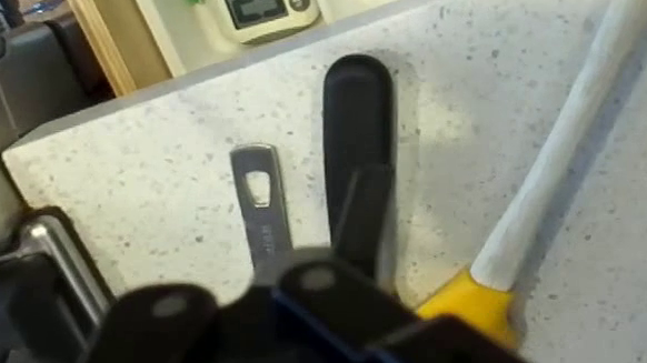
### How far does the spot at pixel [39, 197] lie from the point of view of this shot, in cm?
40.4 cm

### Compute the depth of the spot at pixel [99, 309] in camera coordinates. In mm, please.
410 mm

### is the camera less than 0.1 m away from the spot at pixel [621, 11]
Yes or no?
no

